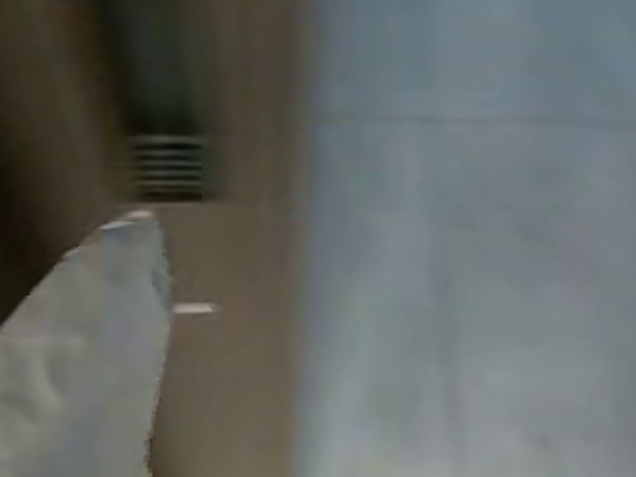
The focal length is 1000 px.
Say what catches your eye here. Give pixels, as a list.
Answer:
- stile [222, 237]

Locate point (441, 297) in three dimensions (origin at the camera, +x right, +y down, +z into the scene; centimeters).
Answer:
(15.8, 7.5, 126.9)

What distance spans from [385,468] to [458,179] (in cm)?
40.1

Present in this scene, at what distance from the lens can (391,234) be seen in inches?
51.04

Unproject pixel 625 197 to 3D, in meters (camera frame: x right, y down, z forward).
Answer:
(0.421, -0.057, 1.342)

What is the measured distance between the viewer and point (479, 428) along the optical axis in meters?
1.206

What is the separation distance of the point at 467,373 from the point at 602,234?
27.5cm

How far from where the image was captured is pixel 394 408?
1.210 meters

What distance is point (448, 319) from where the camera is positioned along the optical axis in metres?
1.257

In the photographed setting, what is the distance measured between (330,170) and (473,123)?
8.37 inches

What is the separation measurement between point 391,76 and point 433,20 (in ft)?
0.373

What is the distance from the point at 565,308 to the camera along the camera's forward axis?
4.169 feet

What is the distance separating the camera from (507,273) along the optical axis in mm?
1285

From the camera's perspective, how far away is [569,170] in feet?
4.434

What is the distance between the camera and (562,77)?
1.410m
